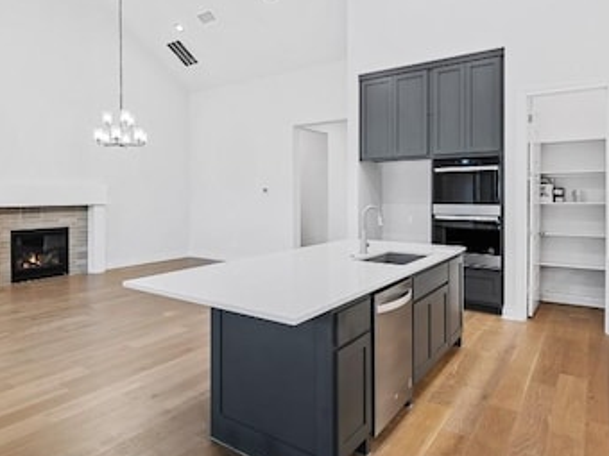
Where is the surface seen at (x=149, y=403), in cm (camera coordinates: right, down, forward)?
(-97, 108, 292)

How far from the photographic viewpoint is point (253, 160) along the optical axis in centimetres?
807

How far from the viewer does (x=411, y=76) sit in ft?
17.1

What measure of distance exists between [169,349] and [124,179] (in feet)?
15.4

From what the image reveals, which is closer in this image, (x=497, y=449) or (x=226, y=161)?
(x=497, y=449)

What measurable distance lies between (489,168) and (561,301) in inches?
74.6

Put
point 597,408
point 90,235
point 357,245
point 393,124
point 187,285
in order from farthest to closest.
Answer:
point 90,235, point 393,124, point 357,245, point 597,408, point 187,285

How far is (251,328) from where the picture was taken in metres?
2.27

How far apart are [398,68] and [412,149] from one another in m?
0.95

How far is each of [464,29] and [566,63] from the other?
106 cm

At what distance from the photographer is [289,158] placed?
25.1 ft

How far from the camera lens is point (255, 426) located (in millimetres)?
2330

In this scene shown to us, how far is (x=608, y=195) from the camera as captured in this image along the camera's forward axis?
430 centimetres

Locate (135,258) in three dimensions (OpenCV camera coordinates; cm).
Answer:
(-296, 50, 798)

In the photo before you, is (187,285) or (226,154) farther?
(226,154)

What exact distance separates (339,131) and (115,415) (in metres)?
6.28

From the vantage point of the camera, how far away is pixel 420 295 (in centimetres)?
299

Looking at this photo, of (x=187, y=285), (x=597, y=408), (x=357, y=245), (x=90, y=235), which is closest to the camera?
(x=187, y=285)

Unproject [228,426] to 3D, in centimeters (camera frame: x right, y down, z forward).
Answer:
(-40, 101, 244)

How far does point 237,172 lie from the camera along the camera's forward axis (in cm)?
828

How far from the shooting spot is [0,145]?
607cm

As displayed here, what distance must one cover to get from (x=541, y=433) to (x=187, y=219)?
7.35m

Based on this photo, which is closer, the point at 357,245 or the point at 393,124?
the point at 357,245
